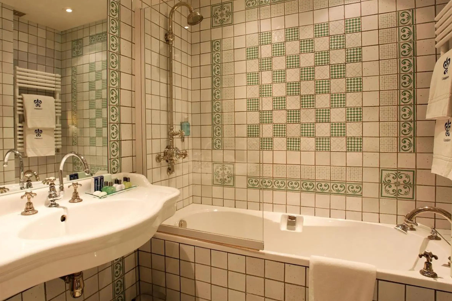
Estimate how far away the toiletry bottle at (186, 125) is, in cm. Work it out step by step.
Edges: (186, 116), (187, 136)
Actual size ≈ 16.2 cm
Size in pixels = √((187 - 186)² + (136 - 116)²) = 20 px
Focal length ≈ 270 px
Depth = focal length · actual size / size in pixels = 270 · 16.2 / 20 = 218.7 cm
